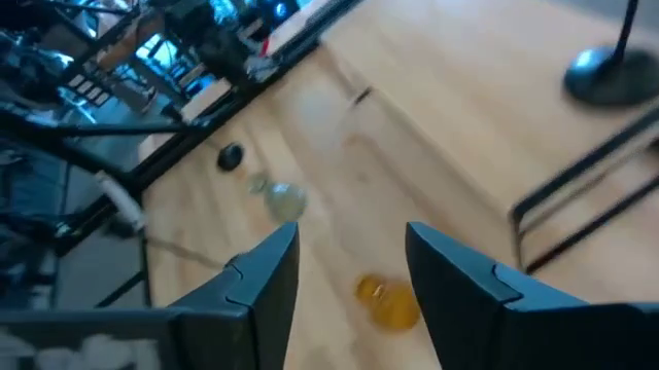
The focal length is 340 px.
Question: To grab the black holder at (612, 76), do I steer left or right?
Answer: right

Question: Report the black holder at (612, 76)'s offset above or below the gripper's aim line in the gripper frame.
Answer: up 1.7 inches

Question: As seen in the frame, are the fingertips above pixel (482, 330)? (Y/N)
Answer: Y

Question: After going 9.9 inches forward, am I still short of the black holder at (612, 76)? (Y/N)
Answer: N

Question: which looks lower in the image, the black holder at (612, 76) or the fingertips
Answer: the fingertips

